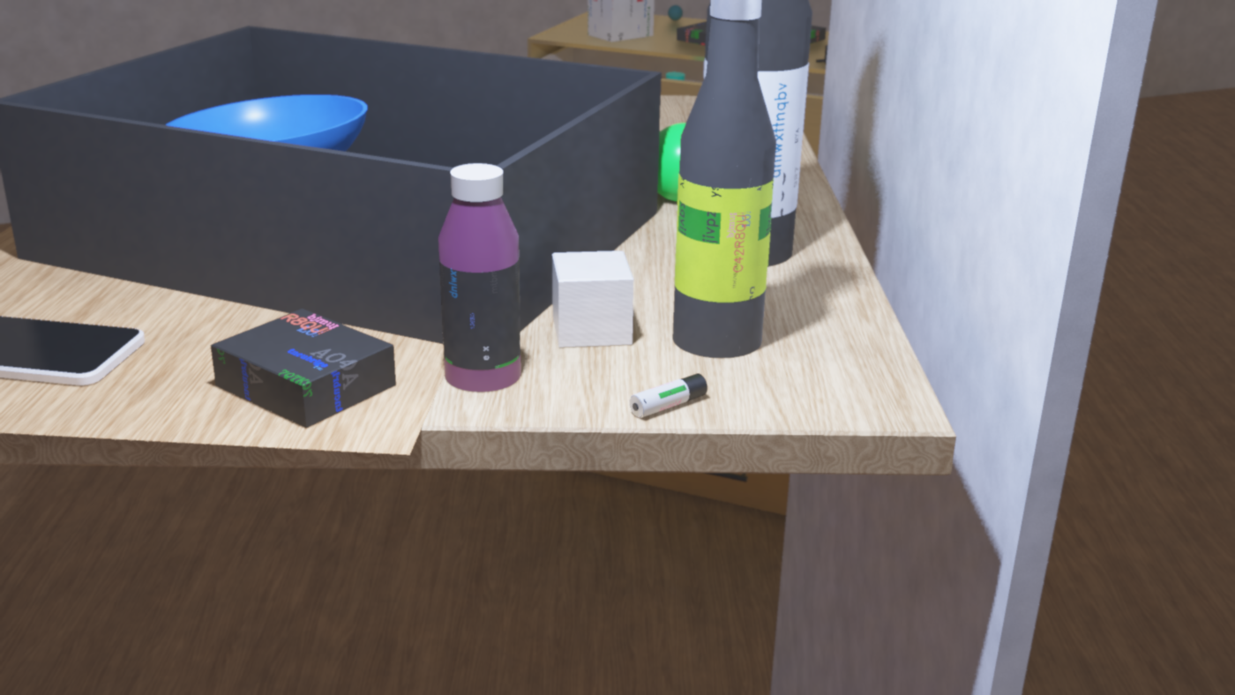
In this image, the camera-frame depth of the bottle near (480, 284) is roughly 0.75 m.
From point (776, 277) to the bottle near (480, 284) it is 0.29 m.
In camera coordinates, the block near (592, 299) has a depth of 0.83 m.
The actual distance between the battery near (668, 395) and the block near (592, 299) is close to 0.10 m.
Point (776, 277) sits 0.96 m from the camera.
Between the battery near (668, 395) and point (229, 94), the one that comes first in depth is the battery near (668, 395).
